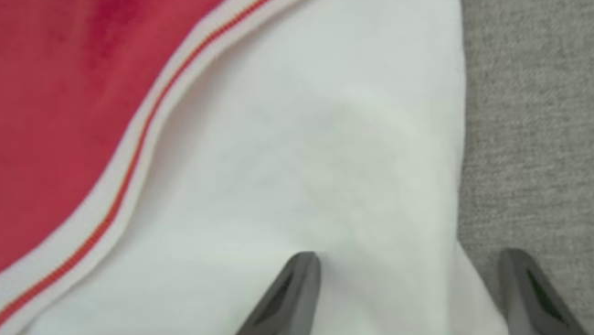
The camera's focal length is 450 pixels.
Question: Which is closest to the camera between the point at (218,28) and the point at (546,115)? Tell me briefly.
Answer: Closer: the point at (546,115)

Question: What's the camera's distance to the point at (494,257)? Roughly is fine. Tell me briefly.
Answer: Around 9 centimeters.

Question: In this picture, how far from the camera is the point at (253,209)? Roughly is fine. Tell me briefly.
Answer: Maybe 11 centimeters.

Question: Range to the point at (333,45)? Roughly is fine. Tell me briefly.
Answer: It's about 11 centimeters away.

